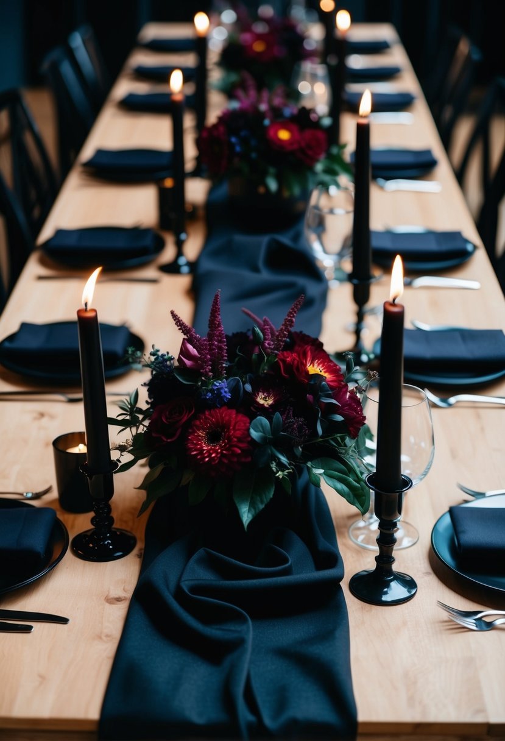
> I need to know if the black dinner plate near (x=104, y=256) is closer than 6.7 ft to the camera. True or false?
False.
> What is the depth value of the black candlestick holder near (x=384, y=562)?
I'd estimate 6.4 ft.
> Compute the depth of the burgundy flower arrangement near (x=244, y=417) in camera coordinates.
Roughly 6.4 ft.
> How far from the camera would you say the black taper candle near (x=391, y=388) is?
Its depth is about 6.0 ft.
